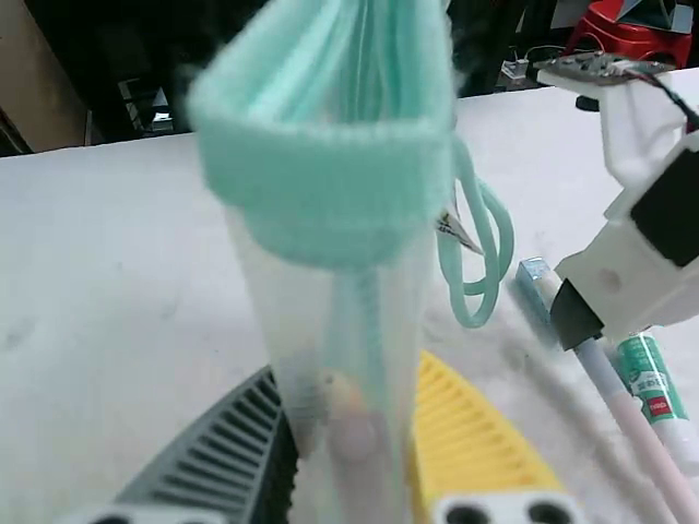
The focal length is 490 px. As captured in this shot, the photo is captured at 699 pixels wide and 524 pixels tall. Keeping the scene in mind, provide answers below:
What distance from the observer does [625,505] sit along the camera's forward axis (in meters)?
0.220

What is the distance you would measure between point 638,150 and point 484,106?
0.324 m

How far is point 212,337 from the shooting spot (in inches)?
11.35

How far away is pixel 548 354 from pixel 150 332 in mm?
230

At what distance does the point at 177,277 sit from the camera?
0.323m

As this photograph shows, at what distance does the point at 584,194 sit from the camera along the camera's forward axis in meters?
0.380

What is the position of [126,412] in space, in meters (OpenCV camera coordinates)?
(-0.115, 0.077, 0.255)

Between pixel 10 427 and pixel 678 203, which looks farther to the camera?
pixel 10 427

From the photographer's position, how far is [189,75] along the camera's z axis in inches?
21.68

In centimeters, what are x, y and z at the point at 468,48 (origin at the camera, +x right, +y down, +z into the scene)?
(13.7, -25.0, 57.5)

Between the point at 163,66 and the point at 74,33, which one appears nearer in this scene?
the point at 163,66

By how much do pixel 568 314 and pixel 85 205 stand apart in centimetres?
34.4

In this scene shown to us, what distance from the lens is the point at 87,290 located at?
12.42 inches

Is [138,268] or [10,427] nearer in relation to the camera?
[10,427]

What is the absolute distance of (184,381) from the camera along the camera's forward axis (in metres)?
0.268

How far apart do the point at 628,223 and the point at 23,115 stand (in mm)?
1033

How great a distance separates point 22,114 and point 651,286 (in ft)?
3.413

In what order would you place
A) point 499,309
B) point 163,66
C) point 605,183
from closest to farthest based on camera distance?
point 499,309
point 605,183
point 163,66

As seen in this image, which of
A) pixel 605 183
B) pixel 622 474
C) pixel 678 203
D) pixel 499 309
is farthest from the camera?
pixel 605 183

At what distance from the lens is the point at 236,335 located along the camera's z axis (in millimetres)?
289

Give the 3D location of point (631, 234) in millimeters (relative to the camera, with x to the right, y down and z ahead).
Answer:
(97, -10, 171)

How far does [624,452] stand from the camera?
0.237 m

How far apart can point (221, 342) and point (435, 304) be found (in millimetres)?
130
